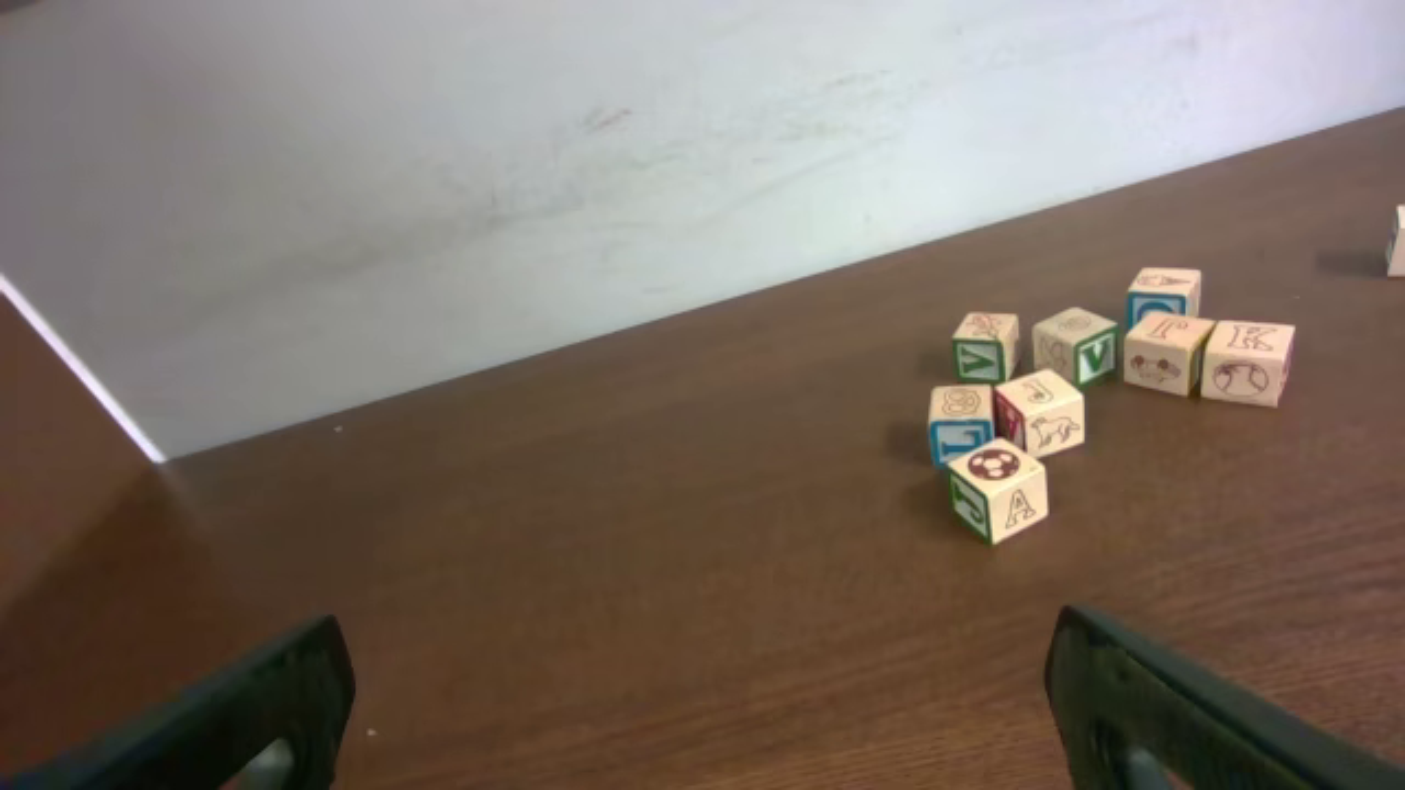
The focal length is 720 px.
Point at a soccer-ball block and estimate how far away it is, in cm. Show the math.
Position in the image: (997, 475)
Endpoints: (955, 511), (1043, 466)
Size in the image = sqrt((1043 - 955)^2 + (511 - 466)^2) = 99 px
Physical size ≈ 4.3 cm
Depth = focal length * physical size / size in the image = 720 * 4.3 / 99 = 31.3 cm
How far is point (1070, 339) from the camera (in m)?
0.38
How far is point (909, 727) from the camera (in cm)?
25.7
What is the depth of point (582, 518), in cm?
42.0
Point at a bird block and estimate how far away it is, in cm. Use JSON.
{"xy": [1041, 420], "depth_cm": 34.0}
